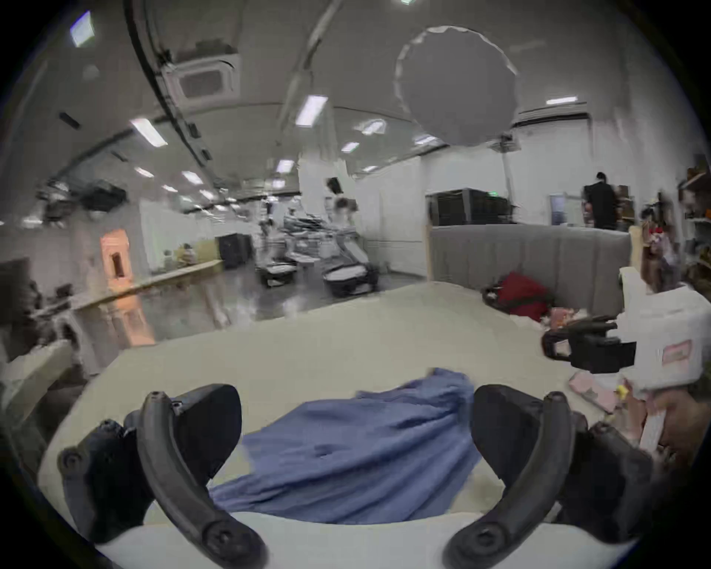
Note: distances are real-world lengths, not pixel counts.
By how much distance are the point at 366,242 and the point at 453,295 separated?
3196 mm

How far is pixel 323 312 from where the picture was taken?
1092 millimetres

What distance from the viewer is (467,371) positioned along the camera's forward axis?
480 mm

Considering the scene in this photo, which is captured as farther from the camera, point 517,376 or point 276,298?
point 276,298

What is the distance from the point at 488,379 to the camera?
1.409 ft

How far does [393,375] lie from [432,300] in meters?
0.59

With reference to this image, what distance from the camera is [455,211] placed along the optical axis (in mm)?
3874

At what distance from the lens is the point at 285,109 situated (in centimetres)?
376.1

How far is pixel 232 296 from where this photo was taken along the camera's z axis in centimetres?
381.0

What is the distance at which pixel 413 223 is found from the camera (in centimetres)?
290.7

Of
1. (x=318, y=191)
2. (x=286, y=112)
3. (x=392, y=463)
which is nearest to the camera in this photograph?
(x=392, y=463)

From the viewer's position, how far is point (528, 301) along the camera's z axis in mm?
625

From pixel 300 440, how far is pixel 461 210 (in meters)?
4.44

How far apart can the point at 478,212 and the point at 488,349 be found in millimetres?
4190

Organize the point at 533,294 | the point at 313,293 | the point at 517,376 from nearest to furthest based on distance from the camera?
the point at 517,376, the point at 533,294, the point at 313,293

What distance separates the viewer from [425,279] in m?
2.97

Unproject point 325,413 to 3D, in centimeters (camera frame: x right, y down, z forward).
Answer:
(-6.6, 27.7, 39.6)

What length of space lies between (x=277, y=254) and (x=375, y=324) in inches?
131.03

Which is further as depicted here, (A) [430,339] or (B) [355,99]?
(B) [355,99]

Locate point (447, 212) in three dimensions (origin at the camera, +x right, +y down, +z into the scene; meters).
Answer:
(1.966, -1.554, 4.061)

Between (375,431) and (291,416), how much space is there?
0.19 m

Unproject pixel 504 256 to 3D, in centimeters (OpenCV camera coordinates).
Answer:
(68.1, -13.2, 80.3)

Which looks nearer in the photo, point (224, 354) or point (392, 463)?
point (392, 463)
